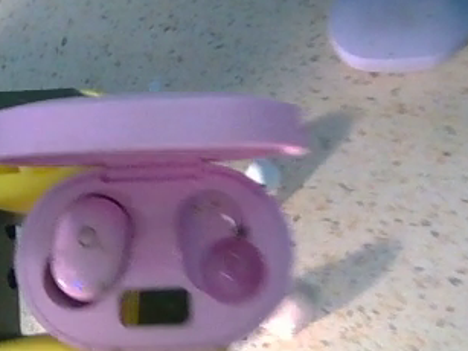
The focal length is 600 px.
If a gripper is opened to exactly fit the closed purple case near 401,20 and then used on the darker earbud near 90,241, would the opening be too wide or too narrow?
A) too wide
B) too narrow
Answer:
A
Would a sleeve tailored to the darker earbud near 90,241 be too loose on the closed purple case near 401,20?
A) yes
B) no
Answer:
B
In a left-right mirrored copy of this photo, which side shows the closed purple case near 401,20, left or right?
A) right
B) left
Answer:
B
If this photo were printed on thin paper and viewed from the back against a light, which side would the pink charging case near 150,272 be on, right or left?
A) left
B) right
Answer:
B
